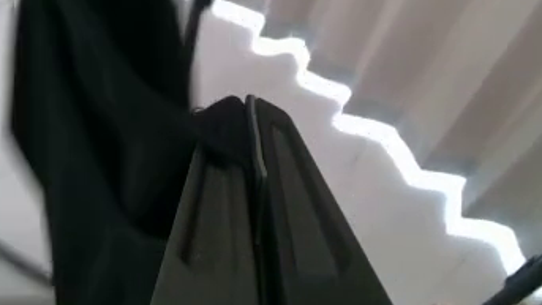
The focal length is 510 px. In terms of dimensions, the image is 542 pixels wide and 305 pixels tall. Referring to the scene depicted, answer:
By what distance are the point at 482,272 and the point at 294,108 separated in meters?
0.627

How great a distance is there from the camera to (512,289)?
2.419 ft

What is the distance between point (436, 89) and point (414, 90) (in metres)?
0.067

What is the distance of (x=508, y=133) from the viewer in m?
1.314

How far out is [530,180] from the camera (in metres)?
1.311

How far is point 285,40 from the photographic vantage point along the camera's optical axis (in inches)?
66.06

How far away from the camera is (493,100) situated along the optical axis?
1301 mm

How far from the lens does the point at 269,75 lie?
5.130 ft

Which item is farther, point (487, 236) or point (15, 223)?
point (487, 236)

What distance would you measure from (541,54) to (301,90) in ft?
2.038

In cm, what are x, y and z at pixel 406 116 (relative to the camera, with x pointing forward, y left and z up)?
(150.8, -37.9, 10.7)

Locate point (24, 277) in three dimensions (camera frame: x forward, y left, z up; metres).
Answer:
(1.005, 0.506, -0.257)

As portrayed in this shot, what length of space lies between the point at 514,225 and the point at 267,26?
90.5cm

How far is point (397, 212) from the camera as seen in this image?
53.40 inches

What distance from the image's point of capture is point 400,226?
1.332 m

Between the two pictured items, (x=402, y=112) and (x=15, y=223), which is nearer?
(x=15, y=223)

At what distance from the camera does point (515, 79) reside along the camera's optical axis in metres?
1.240

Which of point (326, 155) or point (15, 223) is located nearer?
point (15, 223)

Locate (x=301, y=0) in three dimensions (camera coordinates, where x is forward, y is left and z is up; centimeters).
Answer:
(159.5, -9.1, 47.5)

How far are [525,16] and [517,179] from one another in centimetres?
40.0

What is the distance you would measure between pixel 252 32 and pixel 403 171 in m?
0.648
